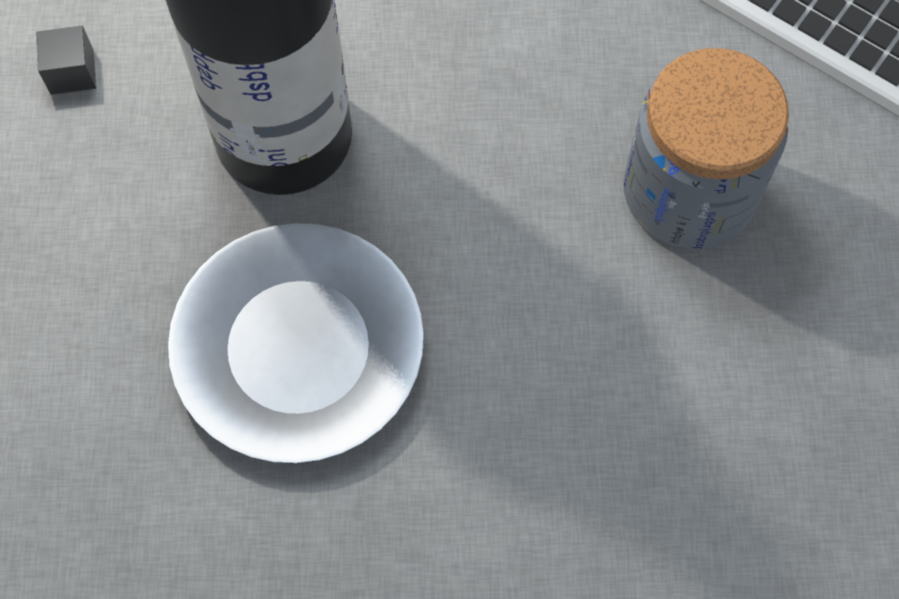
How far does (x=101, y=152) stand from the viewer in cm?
89.0

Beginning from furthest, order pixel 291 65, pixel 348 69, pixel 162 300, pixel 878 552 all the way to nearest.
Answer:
pixel 348 69 > pixel 162 300 > pixel 878 552 > pixel 291 65

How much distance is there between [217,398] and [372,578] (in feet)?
0.45

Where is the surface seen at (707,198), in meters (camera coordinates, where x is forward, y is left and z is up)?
(0.793, -0.146, 0.057)

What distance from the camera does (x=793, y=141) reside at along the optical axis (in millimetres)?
891

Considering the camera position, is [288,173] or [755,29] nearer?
[288,173]

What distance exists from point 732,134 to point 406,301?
21.3cm

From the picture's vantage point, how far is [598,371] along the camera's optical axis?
0.83 m

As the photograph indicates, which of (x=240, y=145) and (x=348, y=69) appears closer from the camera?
(x=240, y=145)

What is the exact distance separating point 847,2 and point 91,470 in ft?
1.84

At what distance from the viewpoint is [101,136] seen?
894mm

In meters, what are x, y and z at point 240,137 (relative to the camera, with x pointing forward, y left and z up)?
(0.813, 0.121, 0.094)

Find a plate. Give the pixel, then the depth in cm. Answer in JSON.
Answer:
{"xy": [295, 343], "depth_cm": 83.8}

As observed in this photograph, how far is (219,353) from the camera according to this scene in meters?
0.83

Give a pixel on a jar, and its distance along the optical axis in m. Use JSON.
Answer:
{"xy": [705, 147], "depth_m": 0.770}

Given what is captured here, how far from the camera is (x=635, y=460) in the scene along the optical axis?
81.5cm

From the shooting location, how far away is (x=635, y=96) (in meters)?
0.90

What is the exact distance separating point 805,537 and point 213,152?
43.0 cm

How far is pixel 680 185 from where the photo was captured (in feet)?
2.59
